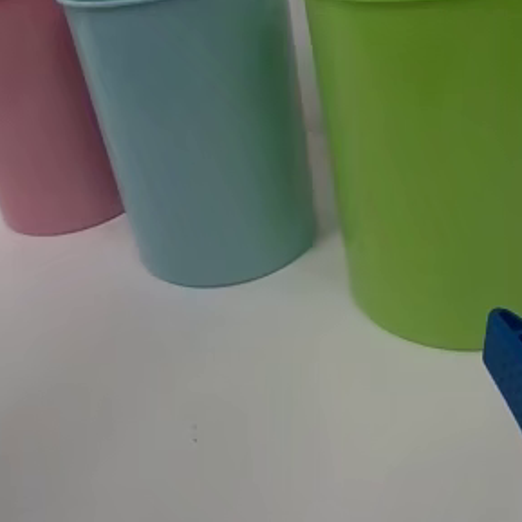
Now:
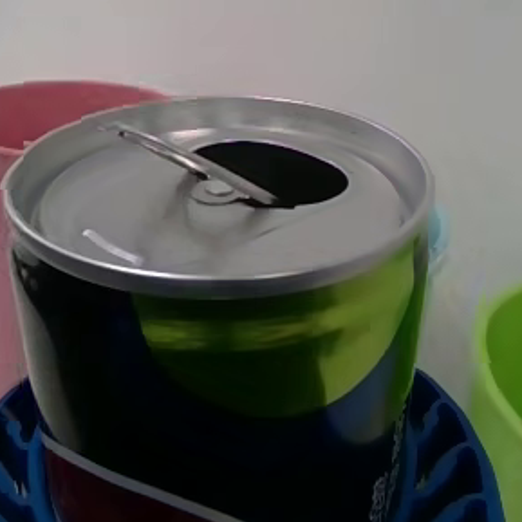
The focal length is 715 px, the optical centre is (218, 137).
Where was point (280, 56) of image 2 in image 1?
out of view
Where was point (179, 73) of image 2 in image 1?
out of view
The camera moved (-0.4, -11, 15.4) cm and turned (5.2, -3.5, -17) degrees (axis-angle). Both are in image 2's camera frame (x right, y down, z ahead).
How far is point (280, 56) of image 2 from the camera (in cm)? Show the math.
Same point in image 1: out of view, so can't triangulate
Estimated depth ≈ 57.9 cm
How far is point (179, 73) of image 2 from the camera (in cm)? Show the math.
Same point in image 1: out of view, so can't triangulate
Estimated depth ≈ 67.3 cm
